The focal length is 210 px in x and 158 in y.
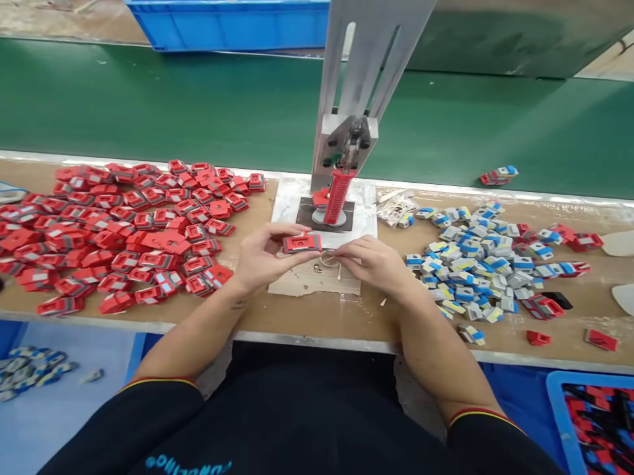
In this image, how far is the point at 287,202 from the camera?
402 millimetres

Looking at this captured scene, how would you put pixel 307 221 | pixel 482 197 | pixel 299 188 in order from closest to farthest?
pixel 307 221 → pixel 299 188 → pixel 482 197

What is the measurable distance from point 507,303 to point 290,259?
0.371m

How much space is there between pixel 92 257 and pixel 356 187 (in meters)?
0.494

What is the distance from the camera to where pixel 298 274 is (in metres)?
0.361

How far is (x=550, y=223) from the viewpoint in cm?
46.5

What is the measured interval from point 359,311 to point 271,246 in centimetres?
20.9

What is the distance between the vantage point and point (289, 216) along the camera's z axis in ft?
1.287

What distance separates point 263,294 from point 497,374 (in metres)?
0.498

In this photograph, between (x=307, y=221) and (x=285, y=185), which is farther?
(x=285, y=185)

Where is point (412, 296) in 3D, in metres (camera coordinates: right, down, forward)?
(0.123, 0.102, 0.279)

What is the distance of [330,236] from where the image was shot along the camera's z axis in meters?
0.384

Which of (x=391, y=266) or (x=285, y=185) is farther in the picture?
(x=285, y=185)

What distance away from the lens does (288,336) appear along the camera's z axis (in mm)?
327

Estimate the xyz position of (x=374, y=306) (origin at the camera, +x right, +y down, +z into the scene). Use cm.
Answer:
(9.7, 15.4, 35.6)

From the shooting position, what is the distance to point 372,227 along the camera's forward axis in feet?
1.304

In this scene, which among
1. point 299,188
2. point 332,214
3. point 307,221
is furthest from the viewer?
point 299,188

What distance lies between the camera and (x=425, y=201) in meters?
0.449

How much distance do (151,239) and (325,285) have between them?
32.2cm

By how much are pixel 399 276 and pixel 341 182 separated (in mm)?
172

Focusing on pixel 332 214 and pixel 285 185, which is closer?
pixel 332 214

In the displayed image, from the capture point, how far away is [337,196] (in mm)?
234

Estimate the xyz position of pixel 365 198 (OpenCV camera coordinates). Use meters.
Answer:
(0.094, -0.103, 0.419)
